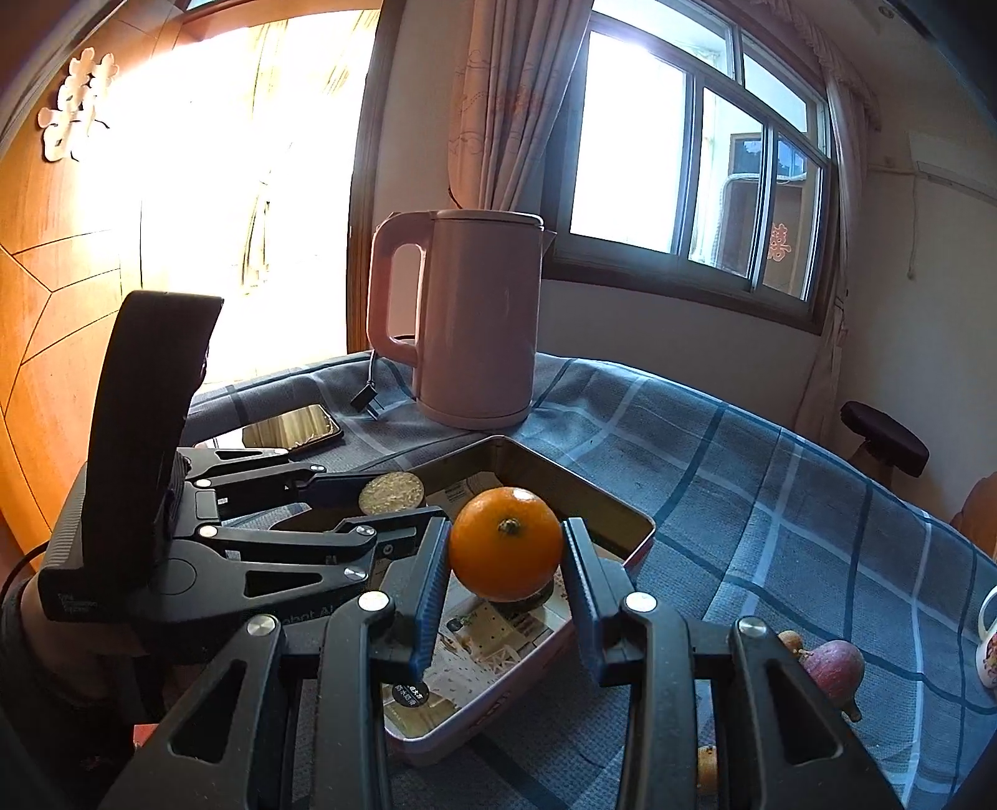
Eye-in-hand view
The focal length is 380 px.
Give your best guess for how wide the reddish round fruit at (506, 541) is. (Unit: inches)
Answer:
1.3 in
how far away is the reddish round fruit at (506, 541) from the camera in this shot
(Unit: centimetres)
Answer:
9.8 cm
